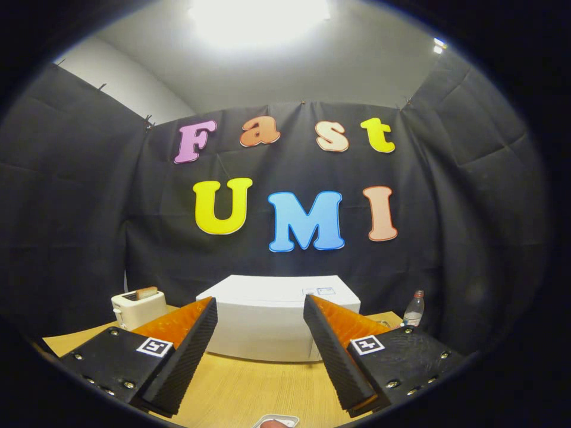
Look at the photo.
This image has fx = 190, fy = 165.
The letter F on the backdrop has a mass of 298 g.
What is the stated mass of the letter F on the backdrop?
298 g
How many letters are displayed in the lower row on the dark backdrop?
There are three letters in the lower row.
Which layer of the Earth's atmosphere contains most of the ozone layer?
The stratosphere
Guess how far the spot at (216, 203) is from the lens.
911 mm.
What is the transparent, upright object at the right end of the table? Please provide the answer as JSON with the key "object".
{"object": "bottle"}
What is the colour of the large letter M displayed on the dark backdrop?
The letter M is blue.
